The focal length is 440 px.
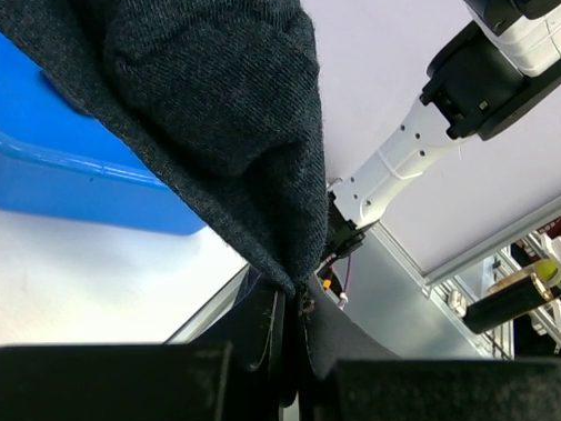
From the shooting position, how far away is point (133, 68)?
109 mm

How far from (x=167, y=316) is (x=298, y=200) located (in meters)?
0.407

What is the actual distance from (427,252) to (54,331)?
738mm

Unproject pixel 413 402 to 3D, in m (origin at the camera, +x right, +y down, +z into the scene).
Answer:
(0.010, 0.014, 0.031)

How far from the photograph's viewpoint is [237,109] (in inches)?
4.40

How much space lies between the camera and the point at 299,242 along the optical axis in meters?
0.120

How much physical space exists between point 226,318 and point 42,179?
0.361 m

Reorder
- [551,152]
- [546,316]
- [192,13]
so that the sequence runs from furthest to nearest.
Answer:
1. [546,316]
2. [551,152]
3. [192,13]

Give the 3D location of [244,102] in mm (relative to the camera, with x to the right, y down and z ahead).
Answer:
(-9, -28, 111)

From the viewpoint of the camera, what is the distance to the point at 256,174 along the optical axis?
0.122 m

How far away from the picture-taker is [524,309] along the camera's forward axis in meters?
0.875

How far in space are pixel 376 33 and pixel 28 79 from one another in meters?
0.579

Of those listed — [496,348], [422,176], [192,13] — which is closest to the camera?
[192,13]

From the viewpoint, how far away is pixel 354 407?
31 millimetres

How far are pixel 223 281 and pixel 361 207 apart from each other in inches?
8.00

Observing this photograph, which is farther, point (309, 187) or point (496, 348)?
point (496, 348)

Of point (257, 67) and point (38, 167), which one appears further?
point (38, 167)

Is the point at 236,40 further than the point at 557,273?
No

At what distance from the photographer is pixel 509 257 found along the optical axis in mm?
1316

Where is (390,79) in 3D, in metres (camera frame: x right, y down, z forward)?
(0.208, -0.248, 0.820)

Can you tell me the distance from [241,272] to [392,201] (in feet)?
1.408

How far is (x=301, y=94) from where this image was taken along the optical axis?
11.4cm

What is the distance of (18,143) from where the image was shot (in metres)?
0.338
